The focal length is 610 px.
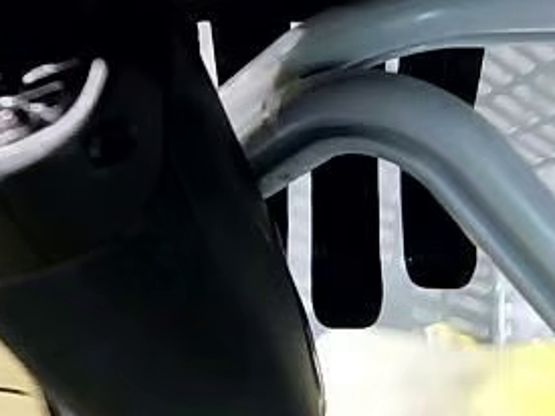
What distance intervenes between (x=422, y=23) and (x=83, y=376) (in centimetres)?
5.9

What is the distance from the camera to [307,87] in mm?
80

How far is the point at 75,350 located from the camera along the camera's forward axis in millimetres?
67

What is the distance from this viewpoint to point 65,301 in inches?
2.42

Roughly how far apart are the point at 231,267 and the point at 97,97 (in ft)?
0.077

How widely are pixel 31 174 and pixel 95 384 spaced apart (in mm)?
30

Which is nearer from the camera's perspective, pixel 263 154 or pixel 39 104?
pixel 39 104

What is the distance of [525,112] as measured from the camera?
28.3 centimetres

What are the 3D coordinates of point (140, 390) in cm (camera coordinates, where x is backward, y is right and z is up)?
(-7.3, -1.6, -2.2)

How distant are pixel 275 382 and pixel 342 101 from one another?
38 millimetres

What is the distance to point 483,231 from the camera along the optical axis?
81mm

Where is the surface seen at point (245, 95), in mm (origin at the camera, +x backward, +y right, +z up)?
(-83, -4, 15)

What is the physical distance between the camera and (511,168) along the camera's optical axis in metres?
0.079

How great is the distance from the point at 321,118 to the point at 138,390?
0.041m

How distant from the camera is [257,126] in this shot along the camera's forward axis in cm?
8.2

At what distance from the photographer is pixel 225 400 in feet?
0.254

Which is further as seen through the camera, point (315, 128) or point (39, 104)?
point (315, 128)

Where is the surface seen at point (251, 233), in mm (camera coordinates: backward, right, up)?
(-69, -3, -3)

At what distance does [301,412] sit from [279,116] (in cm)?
4.2

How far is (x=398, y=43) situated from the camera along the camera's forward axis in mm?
78
